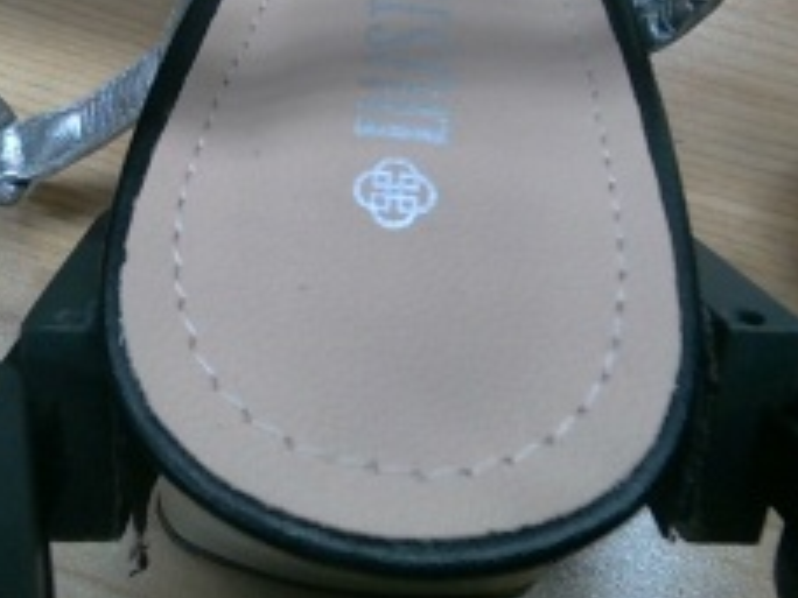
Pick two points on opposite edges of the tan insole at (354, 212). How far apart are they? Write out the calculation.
True span ~ 4.4 cm
Opposite edges: (132, 232), (655, 185)
Apparent span = sqrt((655 - 132)**2 + (232 - 185)**2) = 525 px
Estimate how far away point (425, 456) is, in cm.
5.2
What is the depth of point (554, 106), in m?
0.07
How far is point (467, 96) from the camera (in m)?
0.07
